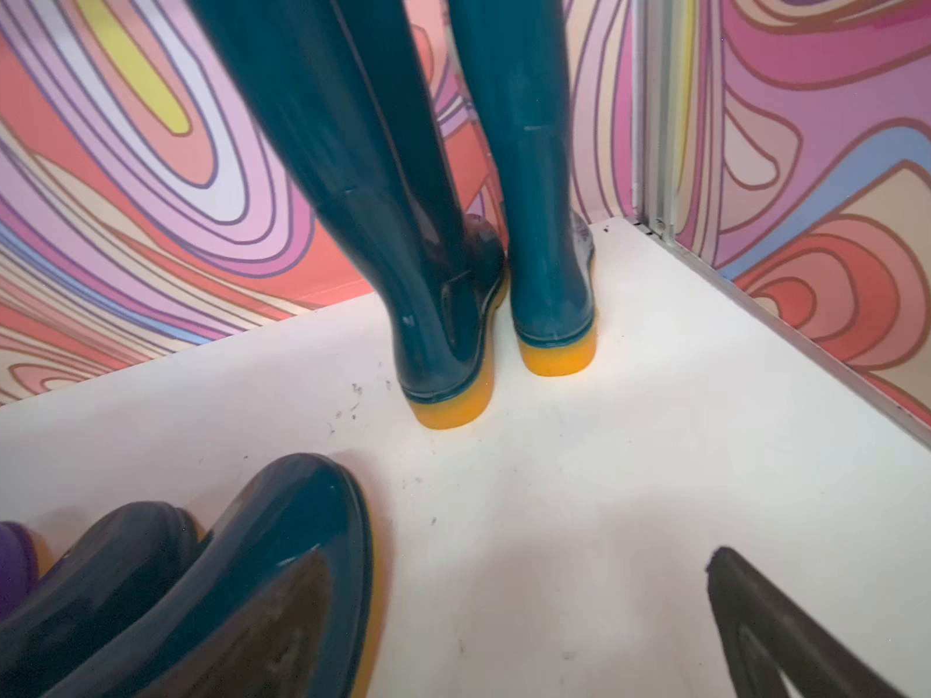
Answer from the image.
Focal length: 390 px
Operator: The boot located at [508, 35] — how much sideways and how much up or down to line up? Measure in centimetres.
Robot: left 0.7, up 12.2
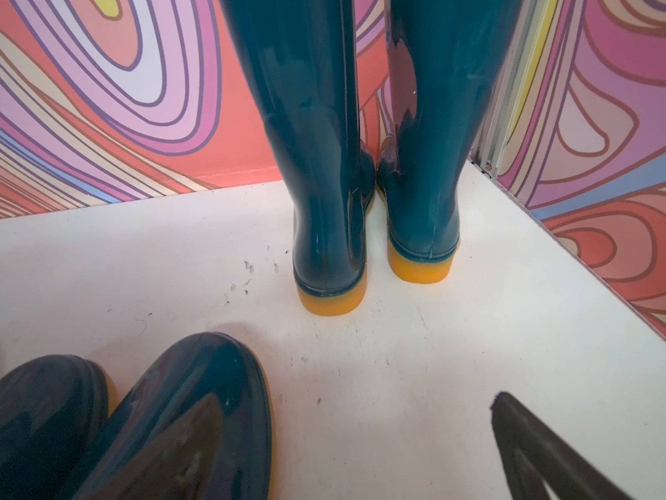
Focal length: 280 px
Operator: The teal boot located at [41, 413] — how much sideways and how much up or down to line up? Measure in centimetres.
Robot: left 16.5, down 4.8
